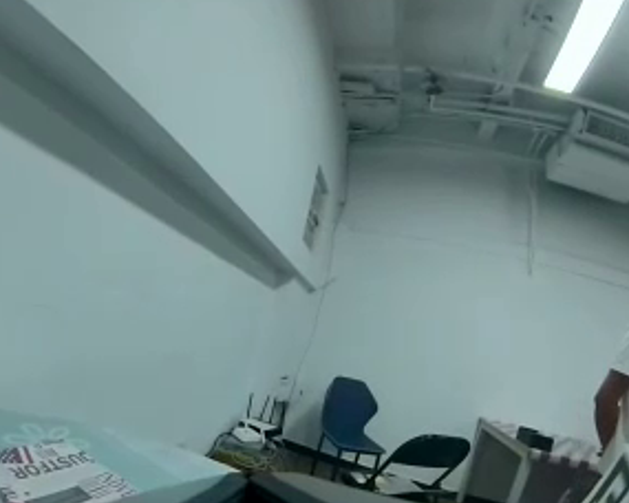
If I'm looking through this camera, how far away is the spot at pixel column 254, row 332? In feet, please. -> 6.7 feet
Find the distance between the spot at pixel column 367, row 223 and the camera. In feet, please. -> 10.3 feet
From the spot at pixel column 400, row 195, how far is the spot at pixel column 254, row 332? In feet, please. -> 6.4 feet
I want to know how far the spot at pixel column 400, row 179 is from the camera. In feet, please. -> 10.6 feet
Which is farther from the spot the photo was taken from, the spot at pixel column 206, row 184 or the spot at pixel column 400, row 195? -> The spot at pixel column 400, row 195
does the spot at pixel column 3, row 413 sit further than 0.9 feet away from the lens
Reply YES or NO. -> YES
